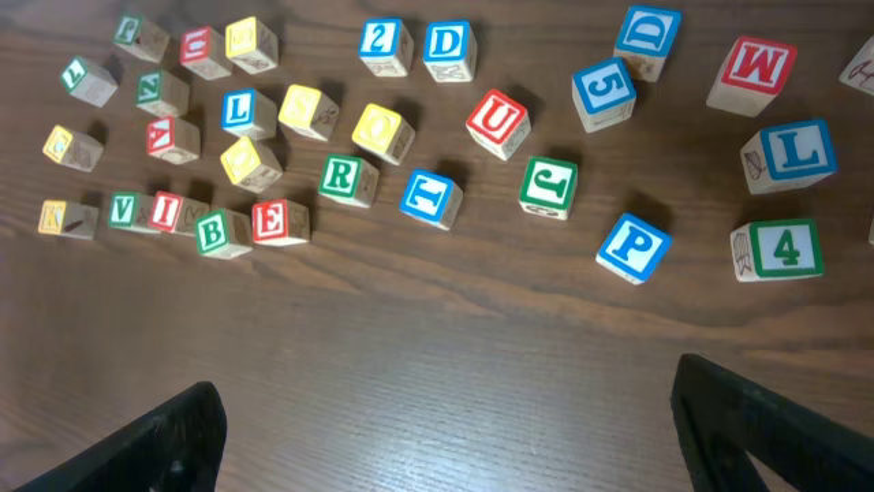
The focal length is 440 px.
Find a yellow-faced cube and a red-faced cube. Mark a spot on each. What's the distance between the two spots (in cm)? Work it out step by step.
Yellow-faced cube: pixel (384, 134), depth: about 31.0 cm
Red-faced cube: pixel (499, 125), depth: about 28.5 cm
Difference across the image: about 7.6 cm
Depth difference = 31.0 - 28.5 = 2.5 cm
Distance = sqrt(difference across the image^2 + depth difference^2) = sqrt(7.6^2 + 2.5^2) = 8.0 cm
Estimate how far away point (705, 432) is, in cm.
8.4
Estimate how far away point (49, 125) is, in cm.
46.9
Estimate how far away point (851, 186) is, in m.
0.248
